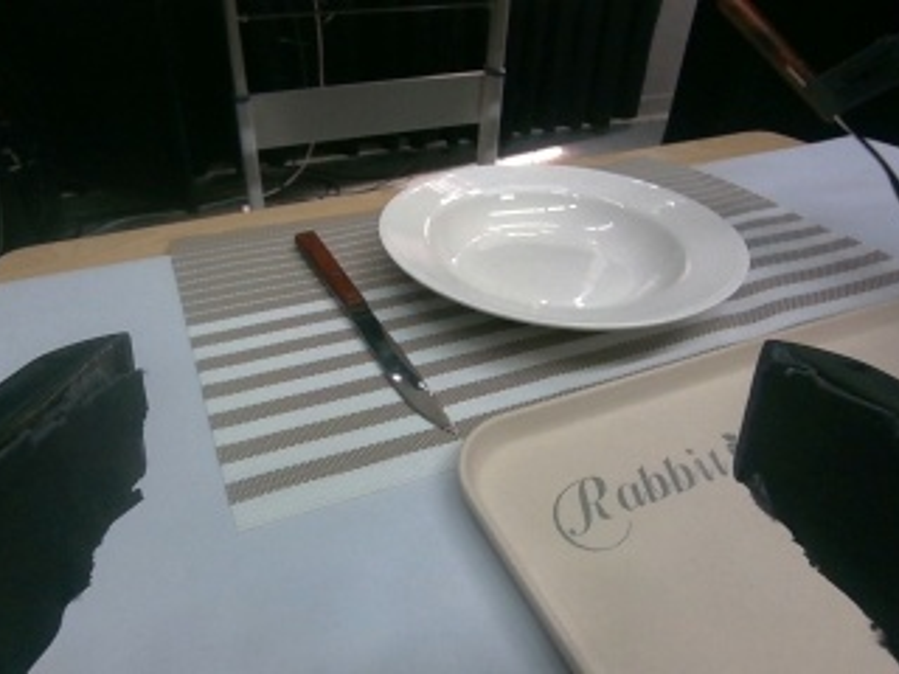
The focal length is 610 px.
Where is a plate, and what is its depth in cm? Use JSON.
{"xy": [563, 245], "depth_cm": 41.1}
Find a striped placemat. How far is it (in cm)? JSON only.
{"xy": [321, 439], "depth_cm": 27.5}
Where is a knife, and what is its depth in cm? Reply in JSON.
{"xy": [400, 372], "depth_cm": 31.0}
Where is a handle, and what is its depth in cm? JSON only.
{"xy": [318, 256], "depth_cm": 39.5}
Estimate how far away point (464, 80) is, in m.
1.763
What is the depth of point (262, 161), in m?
2.162
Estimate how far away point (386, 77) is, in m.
2.136
